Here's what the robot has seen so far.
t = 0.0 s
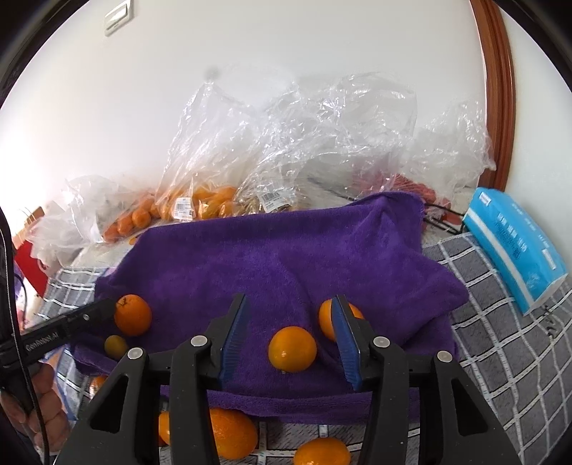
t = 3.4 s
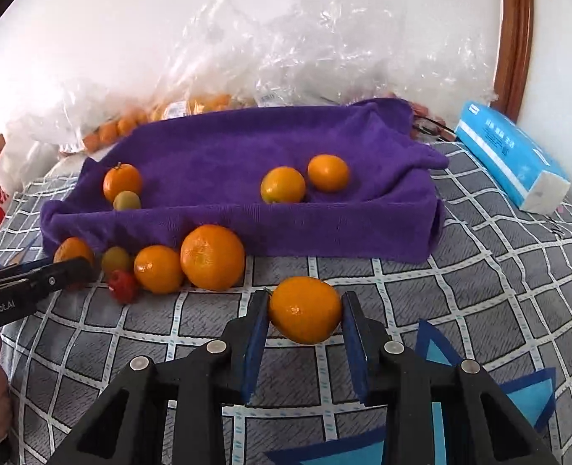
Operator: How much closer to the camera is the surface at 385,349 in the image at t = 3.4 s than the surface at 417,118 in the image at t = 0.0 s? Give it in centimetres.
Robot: 24.4cm.
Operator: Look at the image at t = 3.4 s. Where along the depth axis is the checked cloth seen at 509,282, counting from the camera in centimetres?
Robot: 12.8cm.
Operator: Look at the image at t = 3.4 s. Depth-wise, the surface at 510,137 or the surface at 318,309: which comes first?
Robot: The surface at 318,309.
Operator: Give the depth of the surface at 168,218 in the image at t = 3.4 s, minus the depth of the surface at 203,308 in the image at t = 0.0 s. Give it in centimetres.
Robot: -4.1cm.
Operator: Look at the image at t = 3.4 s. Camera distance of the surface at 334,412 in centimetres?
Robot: 9.9cm.
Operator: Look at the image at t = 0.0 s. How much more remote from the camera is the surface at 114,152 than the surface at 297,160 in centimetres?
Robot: 10.0cm.
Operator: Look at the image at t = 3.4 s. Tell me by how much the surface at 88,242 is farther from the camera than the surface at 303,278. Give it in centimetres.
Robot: 6.0cm.
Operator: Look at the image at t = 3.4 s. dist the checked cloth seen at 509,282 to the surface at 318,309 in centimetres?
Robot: 14.6cm.
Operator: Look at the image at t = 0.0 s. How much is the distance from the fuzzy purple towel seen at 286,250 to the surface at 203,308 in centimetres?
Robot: 10.9cm.
